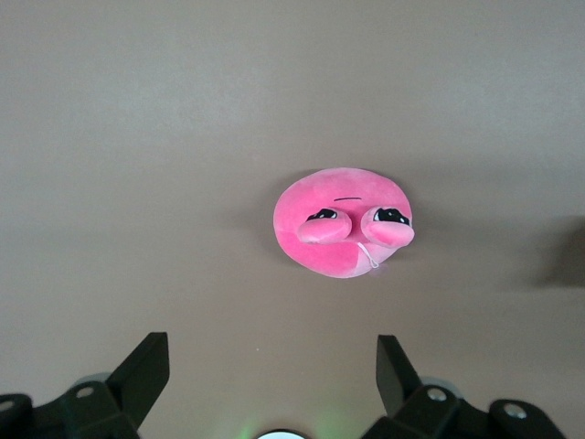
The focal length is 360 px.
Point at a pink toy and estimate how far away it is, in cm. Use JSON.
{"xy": [342, 219], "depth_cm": 38.7}
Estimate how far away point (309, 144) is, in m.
0.542
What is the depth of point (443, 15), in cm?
48.6
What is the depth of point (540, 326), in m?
0.585
